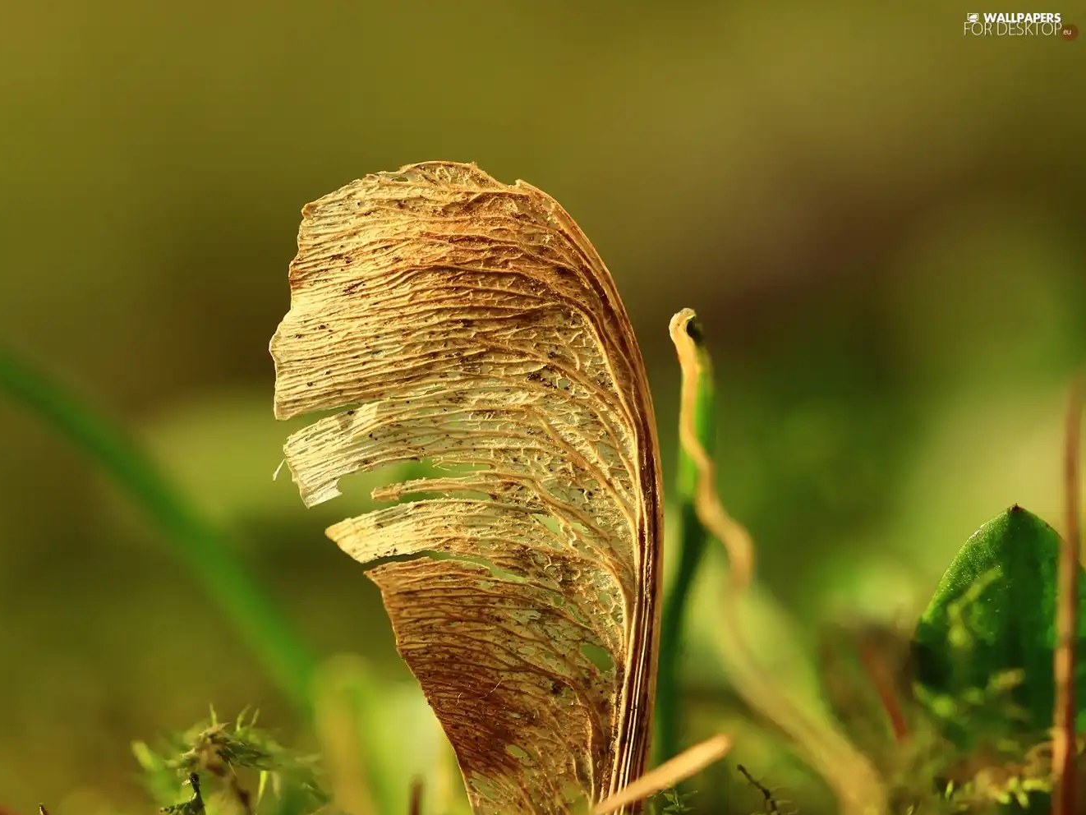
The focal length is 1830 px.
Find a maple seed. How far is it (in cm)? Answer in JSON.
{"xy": [503, 461], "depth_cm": 8.2}
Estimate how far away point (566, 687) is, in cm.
8.3
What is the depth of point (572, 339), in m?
0.080
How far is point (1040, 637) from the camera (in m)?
0.084
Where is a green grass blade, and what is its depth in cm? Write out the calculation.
Pixel: (684, 566)
Edge pixels: (662, 762), (700, 327)
Size in pixels = √((700 − 662)² + (762 − 327)²) = 437 px
Physical size ≈ 2.0 cm
Distance = focal length × physical size ÷ size in pixels = 1830 × 2.0 ÷ 437 = 8.4 cm
